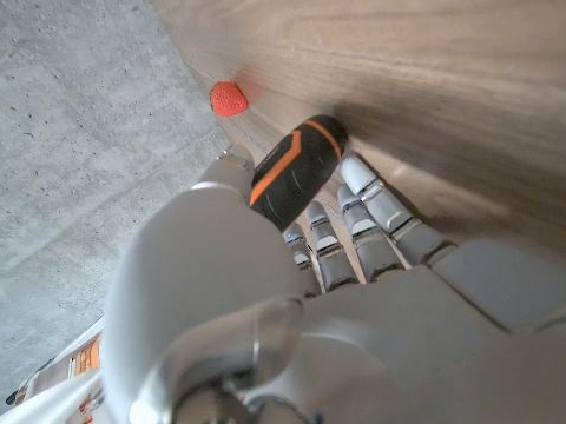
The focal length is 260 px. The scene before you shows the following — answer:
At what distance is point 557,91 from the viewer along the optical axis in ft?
0.205

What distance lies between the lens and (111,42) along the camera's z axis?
64.2 centimetres

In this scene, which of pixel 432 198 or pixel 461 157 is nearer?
pixel 461 157

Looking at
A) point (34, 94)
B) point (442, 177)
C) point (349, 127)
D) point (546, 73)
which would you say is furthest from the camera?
point (34, 94)

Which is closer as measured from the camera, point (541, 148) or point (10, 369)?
point (541, 148)

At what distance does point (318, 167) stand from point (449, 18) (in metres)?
0.077

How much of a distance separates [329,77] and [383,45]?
4.8 cm

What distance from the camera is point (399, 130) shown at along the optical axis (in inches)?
4.70

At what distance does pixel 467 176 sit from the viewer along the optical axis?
0.100 metres

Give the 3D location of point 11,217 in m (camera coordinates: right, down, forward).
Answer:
(-0.726, 0.014, 0.717)

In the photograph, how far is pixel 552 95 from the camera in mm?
64

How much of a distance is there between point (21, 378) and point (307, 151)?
4.514 ft

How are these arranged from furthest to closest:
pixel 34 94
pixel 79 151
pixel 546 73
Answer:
pixel 79 151, pixel 34 94, pixel 546 73

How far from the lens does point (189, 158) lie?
84.8cm

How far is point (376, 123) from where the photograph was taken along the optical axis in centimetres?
13.1

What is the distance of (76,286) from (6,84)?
0.568m

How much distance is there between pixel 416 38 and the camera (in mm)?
87

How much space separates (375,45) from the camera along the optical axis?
0.341ft

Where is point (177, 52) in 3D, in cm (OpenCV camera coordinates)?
(-27.5, -38.4, 70.3)

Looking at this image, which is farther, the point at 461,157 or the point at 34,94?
the point at 34,94

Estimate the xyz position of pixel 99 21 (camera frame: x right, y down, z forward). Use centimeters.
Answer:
(-41.7, -39.9, 61.7)

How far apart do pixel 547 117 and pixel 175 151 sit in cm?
86.4

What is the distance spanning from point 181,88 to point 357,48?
0.753 metres
